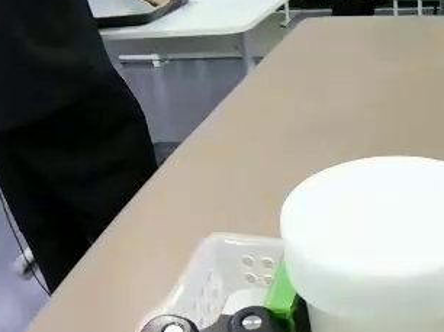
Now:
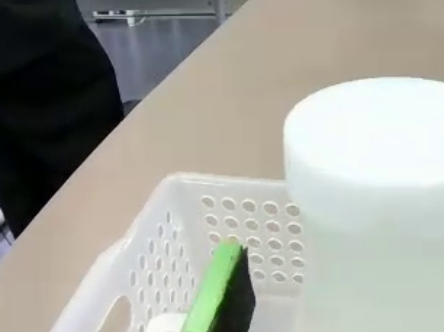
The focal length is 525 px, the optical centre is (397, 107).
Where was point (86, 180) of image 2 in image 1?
[122, 233]
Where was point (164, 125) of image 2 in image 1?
[197, 177]
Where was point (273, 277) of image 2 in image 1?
hidden
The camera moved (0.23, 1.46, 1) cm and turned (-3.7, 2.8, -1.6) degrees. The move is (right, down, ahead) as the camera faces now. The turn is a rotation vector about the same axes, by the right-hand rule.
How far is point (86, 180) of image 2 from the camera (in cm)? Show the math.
Same point in image 1: (122, 233)
Lens distortion: too large to triangulate
Estimated depth ≈ 37.9 cm
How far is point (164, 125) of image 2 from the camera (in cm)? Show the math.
Same point in image 1: (197, 177)
Lens distortion: too large to triangulate
Estimated depth ≈ 46.7 cm
